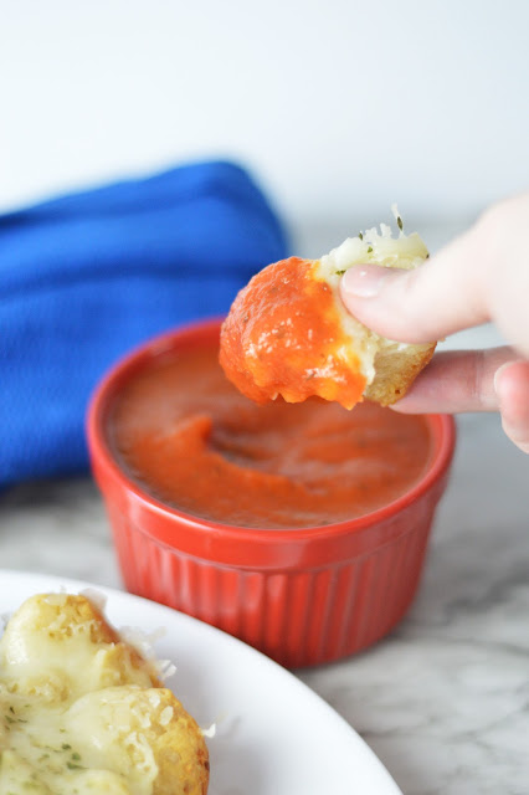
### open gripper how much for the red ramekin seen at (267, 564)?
8 cm

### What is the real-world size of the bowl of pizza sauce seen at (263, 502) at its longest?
9 cm

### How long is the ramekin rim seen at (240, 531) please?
8 cm

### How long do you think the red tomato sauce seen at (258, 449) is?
8 cm

